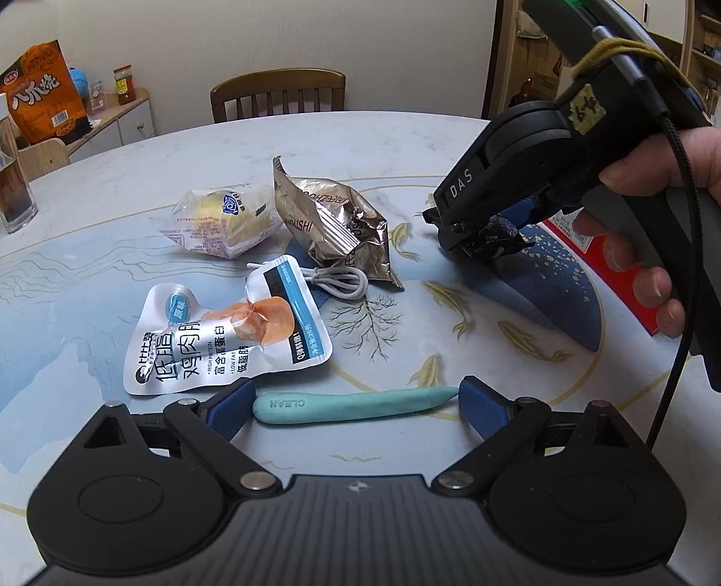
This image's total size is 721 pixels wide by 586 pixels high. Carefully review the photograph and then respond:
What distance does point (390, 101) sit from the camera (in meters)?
1.083

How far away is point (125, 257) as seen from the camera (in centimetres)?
22.9

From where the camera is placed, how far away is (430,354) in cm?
17.5

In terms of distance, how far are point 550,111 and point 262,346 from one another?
6.52 inches

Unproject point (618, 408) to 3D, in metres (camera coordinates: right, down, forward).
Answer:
(0.153, 0.064, 0.146)

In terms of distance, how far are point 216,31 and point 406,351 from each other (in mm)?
1164

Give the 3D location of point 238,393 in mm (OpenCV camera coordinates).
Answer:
(-47, 37, 124)

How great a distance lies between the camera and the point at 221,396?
114 mm

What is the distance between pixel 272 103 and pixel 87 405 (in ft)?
3.628

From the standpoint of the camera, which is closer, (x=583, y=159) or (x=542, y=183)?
(x=583, y=159)

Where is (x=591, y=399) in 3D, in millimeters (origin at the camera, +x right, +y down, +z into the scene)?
(134, 57, 152)

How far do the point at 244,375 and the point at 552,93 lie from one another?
9.310 ft

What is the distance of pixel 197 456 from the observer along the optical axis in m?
0.066

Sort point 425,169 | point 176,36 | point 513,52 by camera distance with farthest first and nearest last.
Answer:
point 513,52 → point 176,36 → point 425,169

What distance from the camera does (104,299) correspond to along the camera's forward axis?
0.195m

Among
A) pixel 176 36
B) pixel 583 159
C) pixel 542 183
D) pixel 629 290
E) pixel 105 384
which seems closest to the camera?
pixel 583 159

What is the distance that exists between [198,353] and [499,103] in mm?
3249

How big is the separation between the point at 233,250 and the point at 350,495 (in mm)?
182

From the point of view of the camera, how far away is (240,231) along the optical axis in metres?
0.197

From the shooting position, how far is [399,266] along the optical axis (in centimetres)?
22.8

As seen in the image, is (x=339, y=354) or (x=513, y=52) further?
(x=513, y=52)

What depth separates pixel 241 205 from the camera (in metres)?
0.197

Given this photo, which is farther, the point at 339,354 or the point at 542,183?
the point at 339,354
